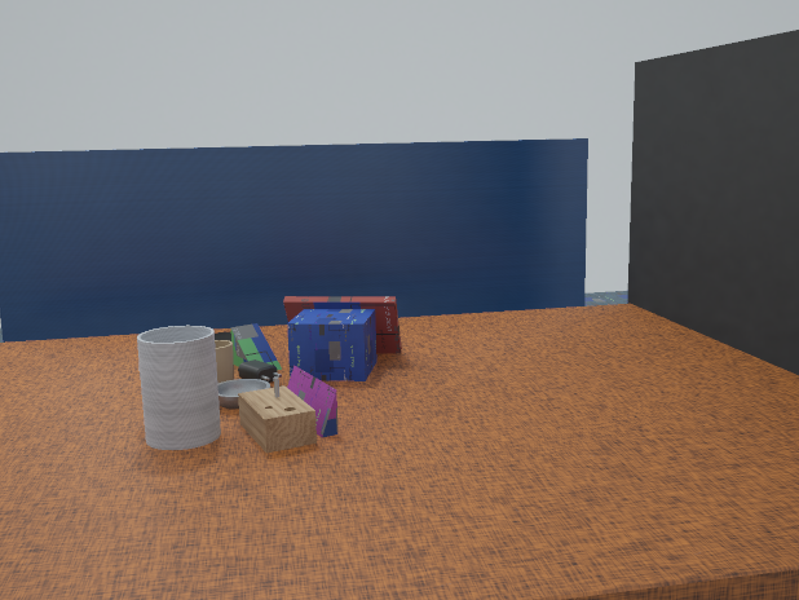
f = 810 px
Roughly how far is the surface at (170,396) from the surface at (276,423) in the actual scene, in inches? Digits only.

4.4

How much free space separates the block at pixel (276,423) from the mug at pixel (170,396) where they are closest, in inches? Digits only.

1.0

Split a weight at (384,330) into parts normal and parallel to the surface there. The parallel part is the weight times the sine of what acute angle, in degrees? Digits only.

60

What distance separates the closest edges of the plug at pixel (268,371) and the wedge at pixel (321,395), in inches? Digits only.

3.3

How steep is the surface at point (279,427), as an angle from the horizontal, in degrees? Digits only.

90

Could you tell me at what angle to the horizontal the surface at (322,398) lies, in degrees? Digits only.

69

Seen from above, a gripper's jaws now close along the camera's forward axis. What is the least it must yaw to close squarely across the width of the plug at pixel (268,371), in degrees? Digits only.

46

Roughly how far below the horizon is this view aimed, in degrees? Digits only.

11

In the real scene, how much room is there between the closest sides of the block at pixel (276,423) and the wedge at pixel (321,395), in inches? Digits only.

0.2

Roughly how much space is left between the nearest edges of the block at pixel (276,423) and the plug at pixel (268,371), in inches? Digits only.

4.5

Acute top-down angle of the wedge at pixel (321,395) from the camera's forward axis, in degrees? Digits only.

30

